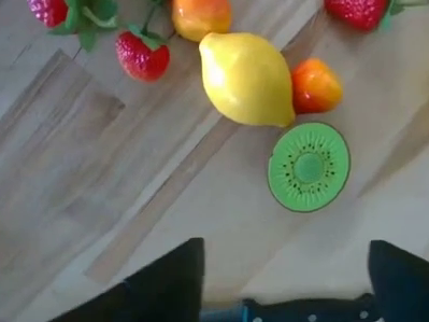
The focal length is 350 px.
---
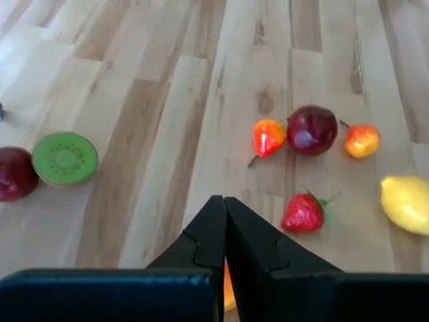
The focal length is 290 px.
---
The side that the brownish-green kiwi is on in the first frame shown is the right.
